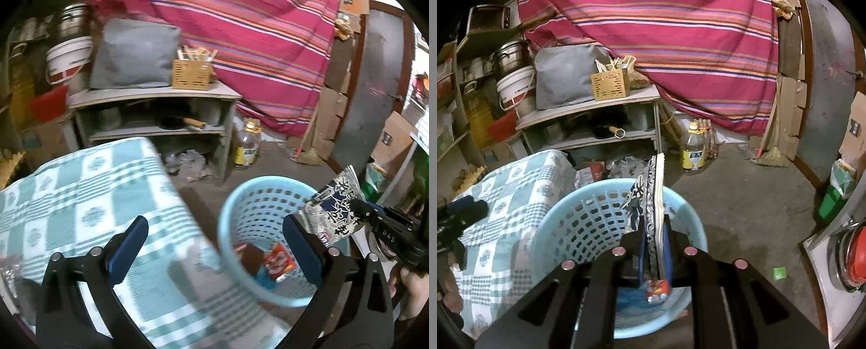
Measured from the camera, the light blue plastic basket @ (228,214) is 237 mm away.
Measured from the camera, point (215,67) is 861 mm away.
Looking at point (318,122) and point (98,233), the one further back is point (318,122).
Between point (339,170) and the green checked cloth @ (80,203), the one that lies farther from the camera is point (339,170).
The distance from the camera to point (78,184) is 265 mm.
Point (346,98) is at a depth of 1038 mm.
